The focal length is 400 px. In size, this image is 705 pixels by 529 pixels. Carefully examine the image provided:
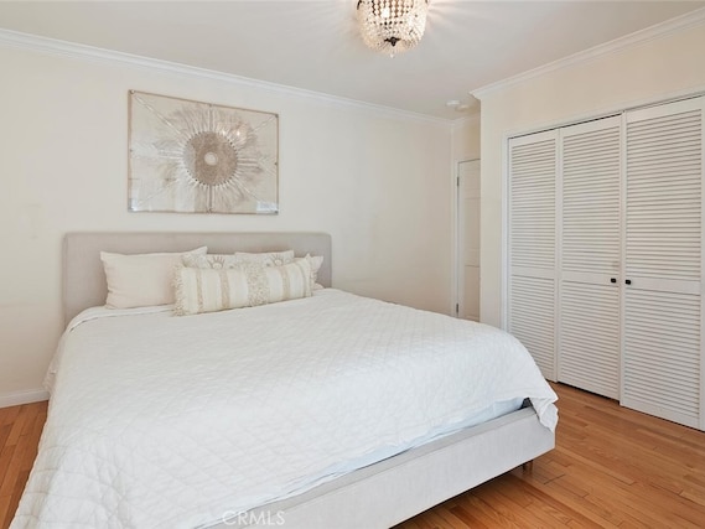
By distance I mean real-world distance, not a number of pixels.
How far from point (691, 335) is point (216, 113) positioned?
351 cm

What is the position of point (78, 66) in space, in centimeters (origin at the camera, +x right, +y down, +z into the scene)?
(-185, -134, 262)

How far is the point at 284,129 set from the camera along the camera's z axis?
11.2 feet

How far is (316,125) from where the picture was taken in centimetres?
360

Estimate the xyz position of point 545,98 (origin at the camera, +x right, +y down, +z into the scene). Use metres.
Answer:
(1.46, -1.26, 3.10)

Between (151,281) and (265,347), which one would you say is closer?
(265,347)

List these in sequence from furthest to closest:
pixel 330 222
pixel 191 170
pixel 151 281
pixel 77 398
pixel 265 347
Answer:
pixel 330 222 > pixel 191 170 > pixel 151 281 > pixel 265 347 > pixel 77 398

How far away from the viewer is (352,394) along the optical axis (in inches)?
54.3

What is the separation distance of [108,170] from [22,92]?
65 centimetres

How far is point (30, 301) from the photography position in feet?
8.31

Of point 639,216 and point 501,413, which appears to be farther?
point 639,216

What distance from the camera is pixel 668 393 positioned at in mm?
2539

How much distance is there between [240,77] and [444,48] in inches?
61.6

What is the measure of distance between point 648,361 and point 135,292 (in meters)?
3.28

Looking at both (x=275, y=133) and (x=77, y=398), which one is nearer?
(x=77, y=398)

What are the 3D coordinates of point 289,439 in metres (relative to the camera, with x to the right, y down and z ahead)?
(-0.20, 0.54, 1.23)

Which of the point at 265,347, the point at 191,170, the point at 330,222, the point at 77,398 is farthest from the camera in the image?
the point at 330,222

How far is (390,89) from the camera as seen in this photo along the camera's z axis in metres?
3.46

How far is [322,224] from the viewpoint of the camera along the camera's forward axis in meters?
3.68

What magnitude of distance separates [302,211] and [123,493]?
278 centimetres

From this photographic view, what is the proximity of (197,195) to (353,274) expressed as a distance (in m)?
1.60

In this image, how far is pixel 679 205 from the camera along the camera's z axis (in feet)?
8.08

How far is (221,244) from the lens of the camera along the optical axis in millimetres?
3070
